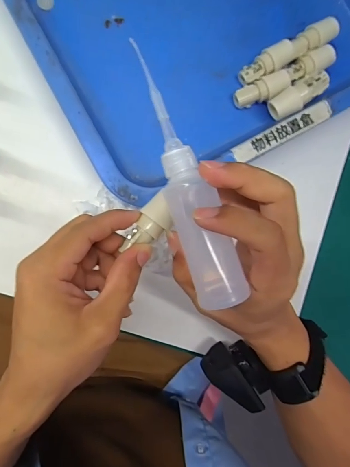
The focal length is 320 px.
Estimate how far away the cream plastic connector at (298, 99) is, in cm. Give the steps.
Opposite edges: (270, 115), (328, 75)
Actual span ≈ 6.5 cm
Span in pixels = sqrt((328 - 270)^2 + (115 - 75)^2) = 70 px
Distance from the camera = focal length * actual span / span in pixels = 320 * 6.5 / 70 = 29.7 cm
